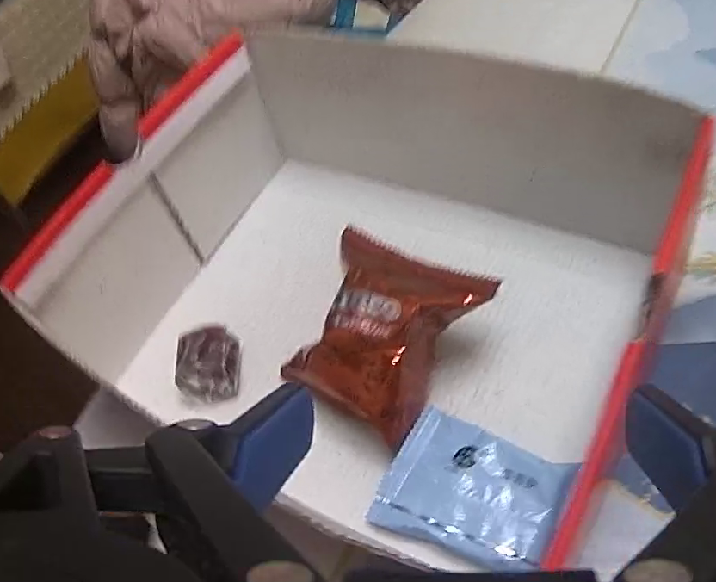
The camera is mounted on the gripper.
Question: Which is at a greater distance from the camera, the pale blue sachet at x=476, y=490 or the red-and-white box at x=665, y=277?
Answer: The pale blue sachet

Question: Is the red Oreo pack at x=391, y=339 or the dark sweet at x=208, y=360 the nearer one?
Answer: The red Oreo pack

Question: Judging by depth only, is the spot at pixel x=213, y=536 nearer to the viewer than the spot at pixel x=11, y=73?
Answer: Yep

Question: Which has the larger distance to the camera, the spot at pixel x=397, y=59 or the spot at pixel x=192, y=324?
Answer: The spot at pixel x=192, y=324

